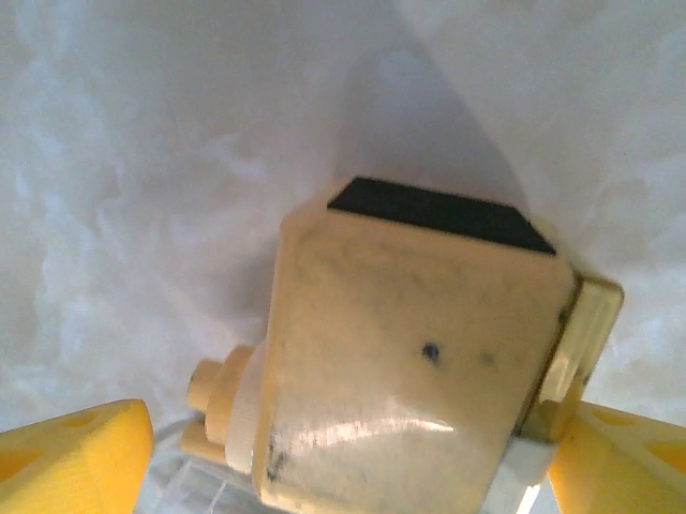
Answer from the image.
Q1. Quick check: how far is the surface at (34,472) from the surface at (522,371)? Round it. Reply in plain English.
A1. Roughly 0.08 m in a straight line.

Q2. What is the depth value of the block @ (418,375)? Round it. Reply in plain English.
A2. Its depth is about 0.07 m.

Q3. Which object lies further away from the lens, the surface at (623,306) or the surface at (522,371)? Reply in plain English.
A3. The surface at (623,306) is the farther one.

Q4. Could you figure out which of the surface at (34,472) and the surface at (199,139) is farther away? Reply in plain English.
A4. The surface at (199,139), it's more distant.

Q5. Which is closer to the camera if you compare the surface at (381,285) and the surface at (318,193)? Reply in plain English.
A5. The surface at (381,285).

Q6. Estimate the true distance between the block @ (418,375) and the surface at (623,306). Round it. Reply in plain English.
A6. It's about 0.08 m.

Q7. How far is the surface at (318,193) from the surface at (381,285)? Round it. Reply in plain English.
A7. 0.05 m

Q8. Checking: how far is the surface at (203,149) from my camera right now? Round it. Reply in plain English.
A8. It's about 0.12 m away.

